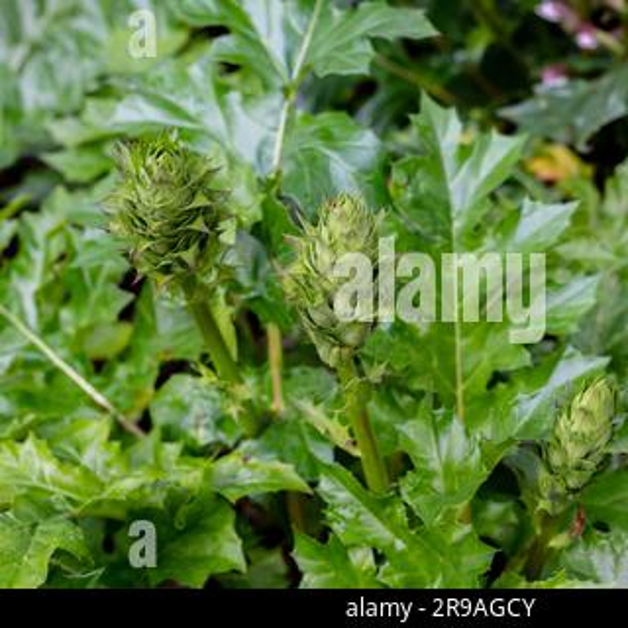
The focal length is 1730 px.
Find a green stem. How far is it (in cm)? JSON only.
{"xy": [222, 360], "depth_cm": 113.8}
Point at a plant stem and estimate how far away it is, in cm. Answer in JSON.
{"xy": [364, 426], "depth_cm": 109.3}
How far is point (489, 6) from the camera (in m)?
1.66
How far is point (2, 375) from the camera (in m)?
1.30
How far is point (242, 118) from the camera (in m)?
1.26
